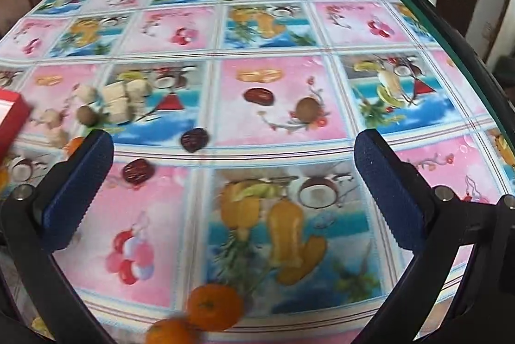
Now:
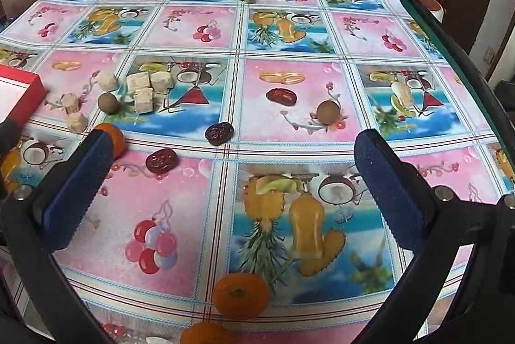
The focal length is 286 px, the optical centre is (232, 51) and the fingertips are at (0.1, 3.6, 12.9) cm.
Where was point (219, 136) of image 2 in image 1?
[192, 142]
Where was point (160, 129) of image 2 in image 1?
[136, 138]
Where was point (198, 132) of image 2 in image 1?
[174, 139]
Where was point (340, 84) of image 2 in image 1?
[321, 78]
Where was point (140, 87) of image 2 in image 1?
[115, 98]
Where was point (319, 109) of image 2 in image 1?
[298, 107]
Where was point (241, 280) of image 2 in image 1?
[209, 292]
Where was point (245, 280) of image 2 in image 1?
[213, 292]
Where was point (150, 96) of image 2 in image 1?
[125, 106]
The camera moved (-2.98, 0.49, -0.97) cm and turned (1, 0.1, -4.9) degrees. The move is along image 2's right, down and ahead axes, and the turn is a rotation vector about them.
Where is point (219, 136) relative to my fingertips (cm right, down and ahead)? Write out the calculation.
In image 1: (192, 142)
Lens distortion: small
Without the rotation = (192, 142) rotated by (-1, -0.1, 4.9) degrees = (183, 144)
Disparity in x = 183 − 219 = -36 px
Pixels from centre = 183 − 232 = -49 px
Depth = (focal length × move right − pixels from centre × move ahead) ÷ disparity = (286 × (-2.98) − (-49) × (-0.97)) ÷ (-36) = (-852.28 − 47.53) ÷ (-36) = -899.81 ÷ (-36) = 25.0 cm
Right of the camera ≈ -1.3 cm
Down from the camera ≈ 7.7 cm
Offset = (right, down, depth) − fingertips = (-1.3, 7.7, 25.0) − (0.1, 3.6, 12.9) = (-1.4, 4.1, 12.1) cm
Between the fingers? no
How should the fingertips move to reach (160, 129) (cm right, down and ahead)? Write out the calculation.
In image 1: (136, 138)
Lens distortion: too large to triangulate
Depth by eye ≈ 26.6 cm
Right of the camera ≈ -7.1 cm
Down from the camera ≈ 7.6 cm
Offset = (right, down, depth) − fingertips = (-7.1, 7.6, 26.6) − (0.1, 3.6, 12.9) = (-7.2, 4.0, 13.7) cm
Between the fingers? no
